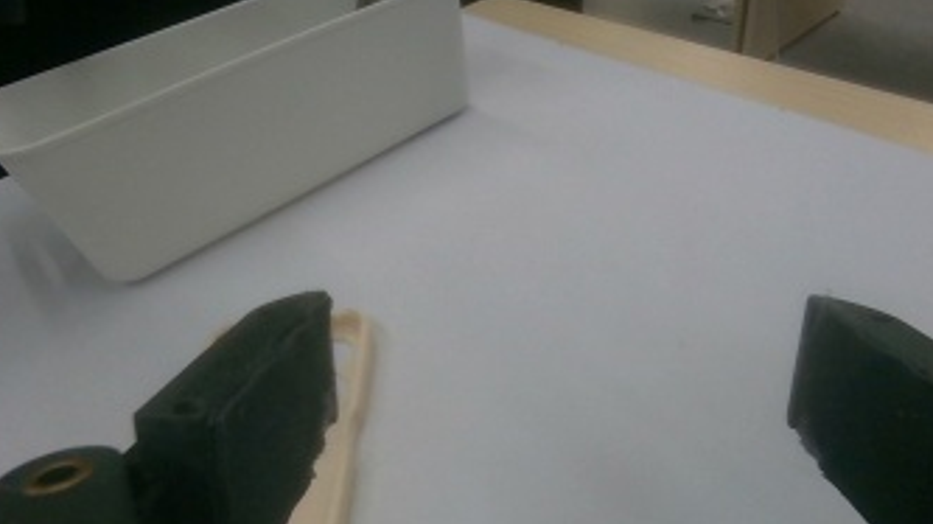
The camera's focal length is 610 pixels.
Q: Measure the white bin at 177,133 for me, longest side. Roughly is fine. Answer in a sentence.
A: The estimate for the length of the white bin at 177,133 is 26 cm.
